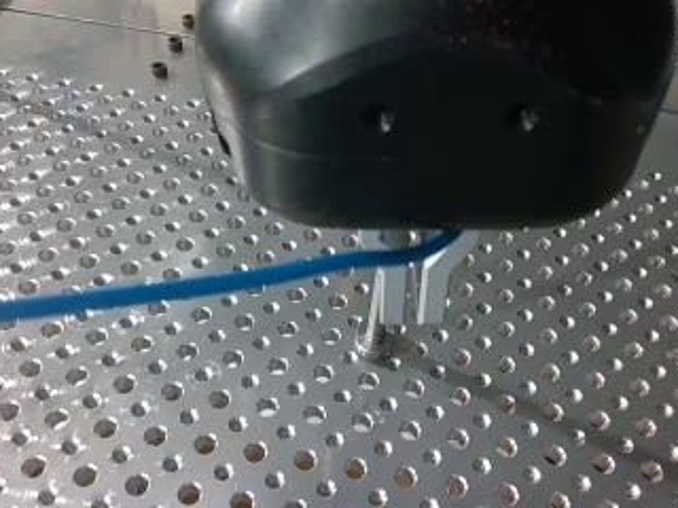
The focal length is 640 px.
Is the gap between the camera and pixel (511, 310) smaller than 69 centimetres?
yep

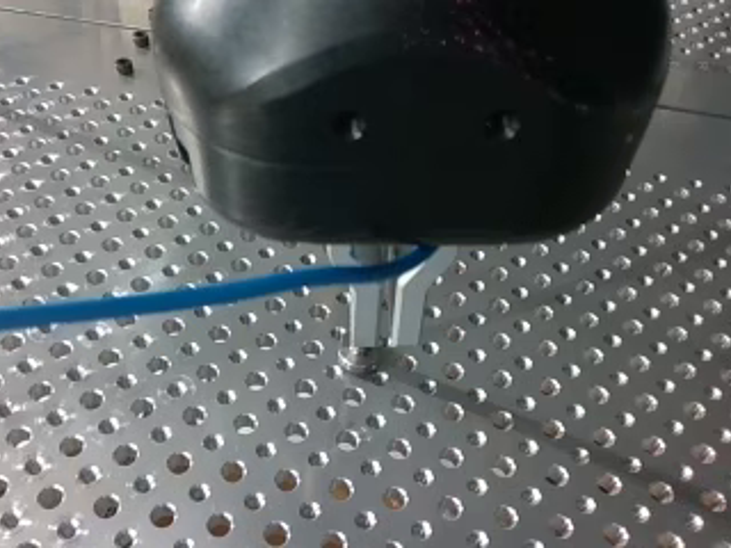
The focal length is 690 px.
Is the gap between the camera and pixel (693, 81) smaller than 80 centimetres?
yep

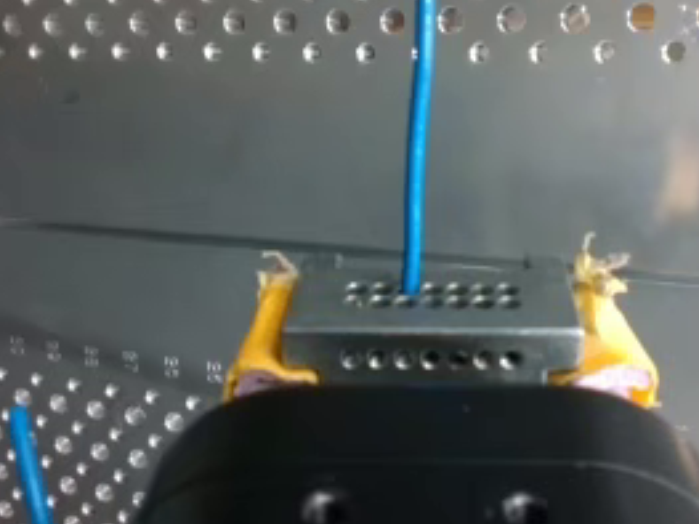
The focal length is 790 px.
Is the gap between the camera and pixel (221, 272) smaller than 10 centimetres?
nope

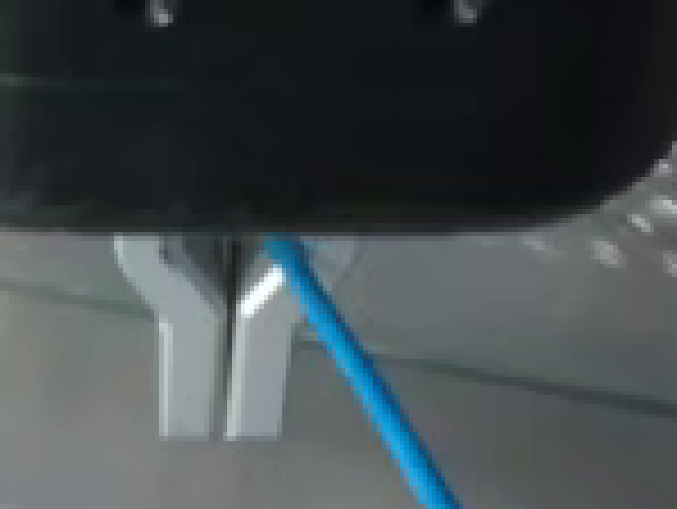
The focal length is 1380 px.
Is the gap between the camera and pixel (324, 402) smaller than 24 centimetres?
nope

